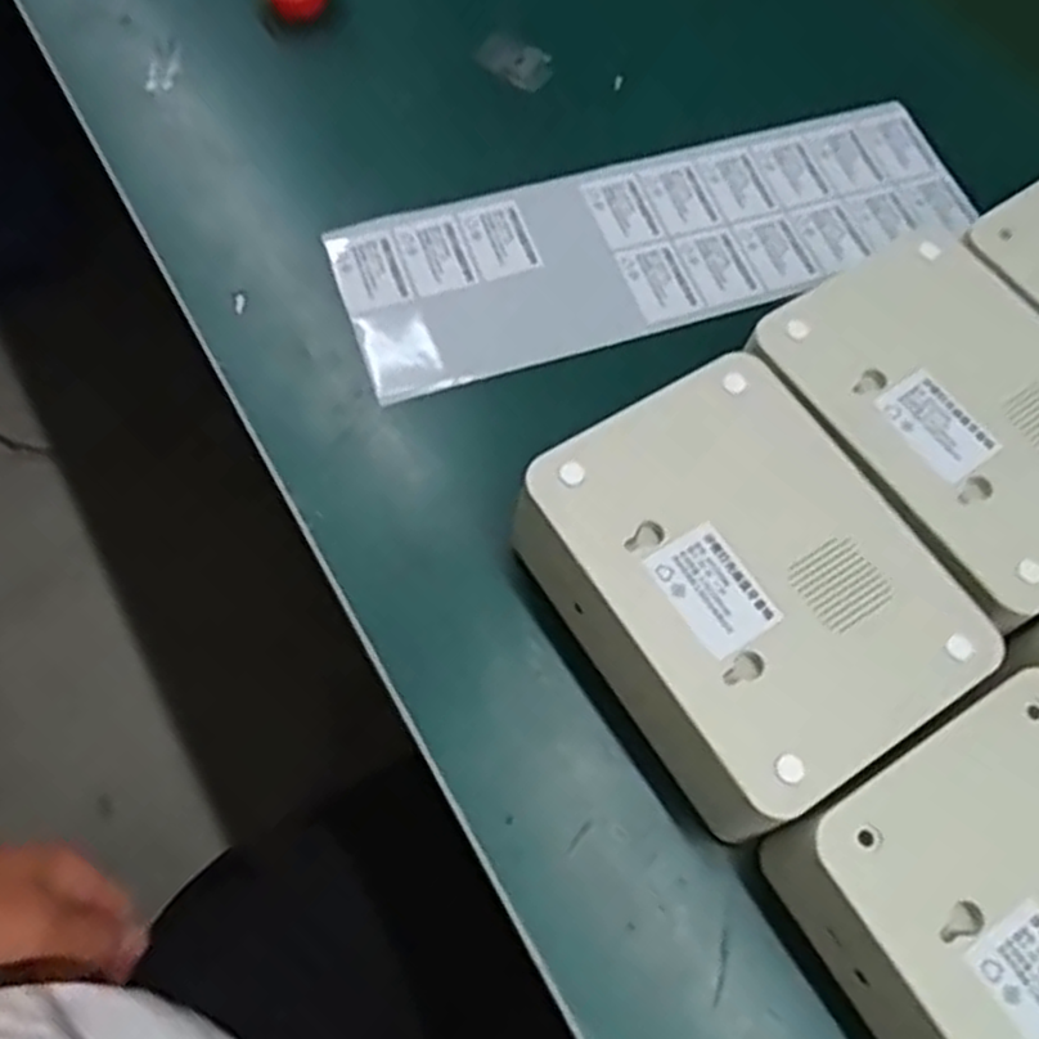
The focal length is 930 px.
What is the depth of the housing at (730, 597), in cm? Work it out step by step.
Opposite edges: (626, 408), (879, 759)
Actual size ≈ 15.2 cm
Apparent size = √((879 − 626)² + (759 − 408)²) = 433 px
Distance = focal length × actual size / apparent size = 930 × 15.2 / 433 = 32.6 cm
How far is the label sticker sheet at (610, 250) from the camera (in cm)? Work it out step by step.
Opposite edges: (350, 320), (944, 163)
Actual size ≈ 28.6 cm
Apparent size = √((944 − 350)² + (320 − 163)²) = 614 px
Distance = focal length × actual size / apparent size = 930 × 28.6 / 614 = 43.3 cm
